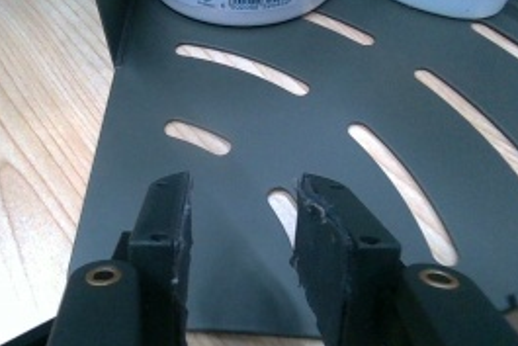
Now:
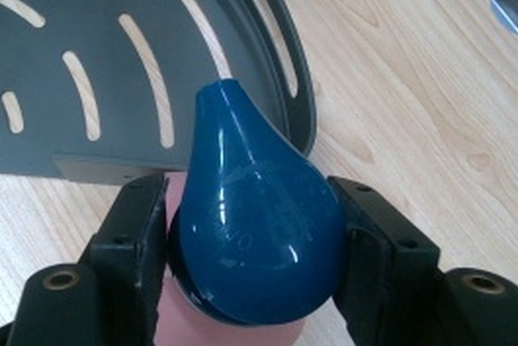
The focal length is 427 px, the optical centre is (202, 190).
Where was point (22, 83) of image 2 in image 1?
[296, 176]
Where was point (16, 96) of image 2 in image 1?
[291, 197]
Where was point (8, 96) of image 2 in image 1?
[278, 198]
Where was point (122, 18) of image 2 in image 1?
[419, 75]
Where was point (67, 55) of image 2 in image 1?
[355, 131]
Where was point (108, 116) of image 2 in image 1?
[459, 221]
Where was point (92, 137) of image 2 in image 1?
[445, 262]
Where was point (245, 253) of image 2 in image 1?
out of view
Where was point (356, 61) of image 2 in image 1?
out of view
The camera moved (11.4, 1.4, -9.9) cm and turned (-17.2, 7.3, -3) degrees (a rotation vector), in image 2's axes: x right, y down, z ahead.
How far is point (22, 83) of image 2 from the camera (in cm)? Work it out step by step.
In image 1: (296, 176)
Lens distortion: small
Without the rotation = (296, 176) rotated by (17.2, -7.3, 3) degrees = (248, 48)
Parallax in x = 248 - 22 = 226 px
Pixels from centre = 248 - 202 = 46 px
Depth = (focal length * move right - pixels from centre * move ahead) / parallax = (427 * 11.4 - 46 * (-9.9)) / 226 = (4867.8 - (-455.4)) / 226 = 5323.2 / 226 = 23.6 cm
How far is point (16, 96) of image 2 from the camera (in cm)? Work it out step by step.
In image 1: (291, 197)
Lens distortion: small
Without the rotation = (291, 197) rotated by (17.2, -7.3, 3) degrees = (240, 70)
Parallax in x = 240 - 16 = 224 px
Pixels from centre = 240 - 202 = 38 px
Depth = (focal length * move right - pixels from centre * move ahead) / parallax = (427 * 11.4 - 38 * (-9.9)) / 224 = (4867.8 - (-376.2)) / 224 = 5244 / 224 = 23.4 cm
